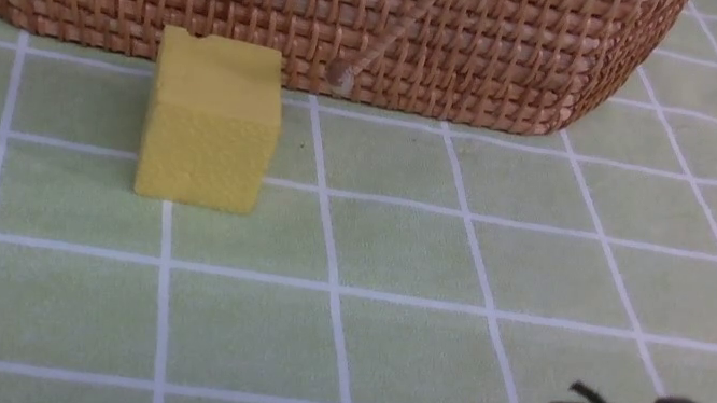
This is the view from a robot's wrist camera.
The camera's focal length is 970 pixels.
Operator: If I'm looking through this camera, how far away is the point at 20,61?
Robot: approx. 28 centimetres
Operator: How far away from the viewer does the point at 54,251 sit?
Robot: approx. 24 centimetres
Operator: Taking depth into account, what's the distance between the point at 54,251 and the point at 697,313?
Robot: approx. 20 centimetres
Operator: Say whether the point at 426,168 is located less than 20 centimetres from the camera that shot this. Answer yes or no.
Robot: no
